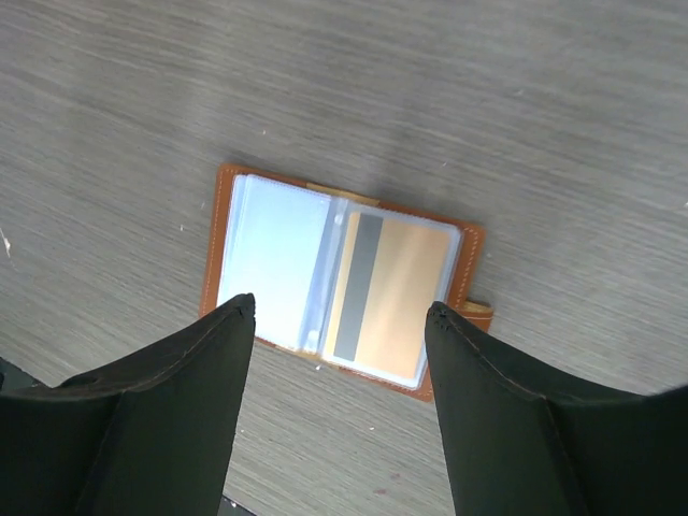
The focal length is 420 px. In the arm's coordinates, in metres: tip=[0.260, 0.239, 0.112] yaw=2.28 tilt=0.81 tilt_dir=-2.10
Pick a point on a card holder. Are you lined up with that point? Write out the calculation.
Card holder: pixel (345, 269)
Where the gripper would land if lowered vertically: (388, 273)
Gap right in the picture ~ -0.024 m
Gap up in the picture ~ 0.001 m
Picture right, in the arm's axes = (cos(yaw), sin(yaw)) = (cos(2.28), sin(2.28)) = (-0.651, 0.759)
Picture up, in the arm's axes = (-sin(yaw), cos(yaw)) = (-0.759, -0.651)
Move = gap right * picture right + gap up * picture up = -0.024 * (-0.651, 0.759) + 0.001 * (-0.759, -0.651) = (0.015, -0.019) m
Goal = tip + move = (0.260, 0.239) + (0.015, -0.019) = (0.275, 0.220) m
Distance to move = sqrt(0.015**2 + (-0.019)**2) = 0.024 m
Lined up (within 0.02 m)? 0.024 >= 0.02, so no
